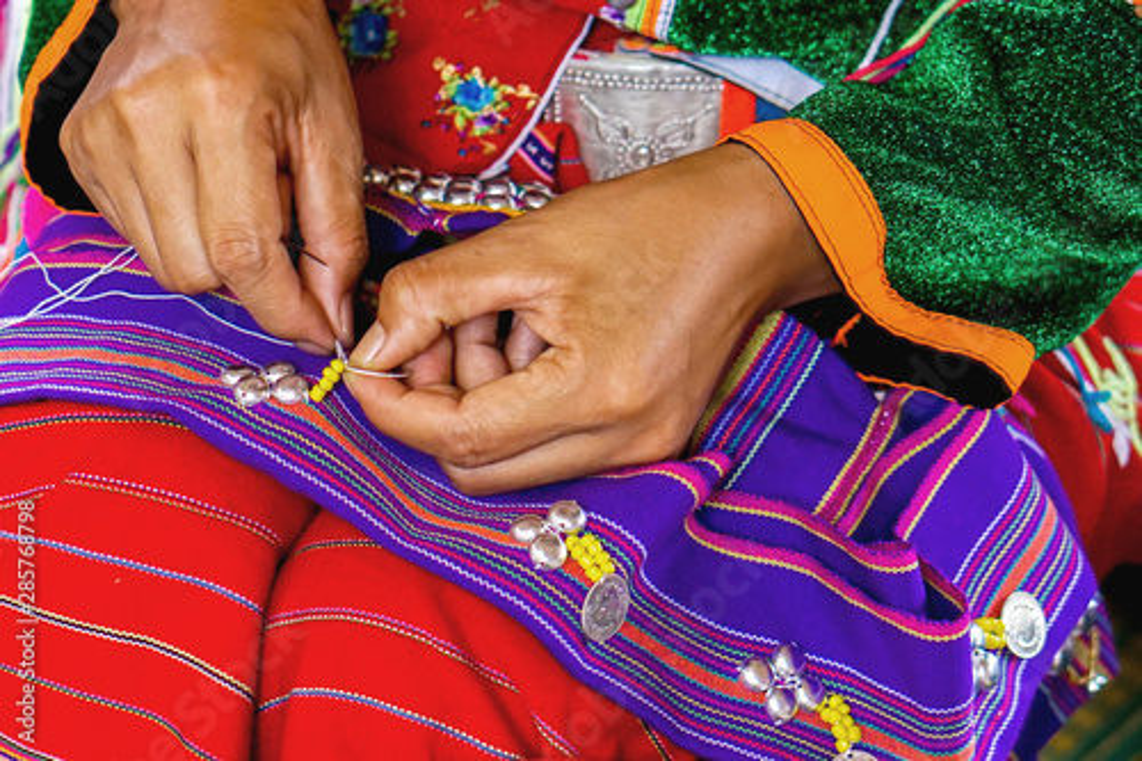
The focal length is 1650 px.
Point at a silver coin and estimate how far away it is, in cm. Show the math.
Position in the image: (1024, 625)
Edge pixels: (1017, 593), (1028, 657)
Span in the image = sqrt((1028 - 1017)^2 + (657 - 593)^2) = 65 px
Physical span ≈ 1.8 cm
Depth = focal length * physical span / span in the image = 1650 * 1.8 / 65 = 45.7 cm
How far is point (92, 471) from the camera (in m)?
0.420
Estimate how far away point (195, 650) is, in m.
0.395
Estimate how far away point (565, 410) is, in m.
0.424
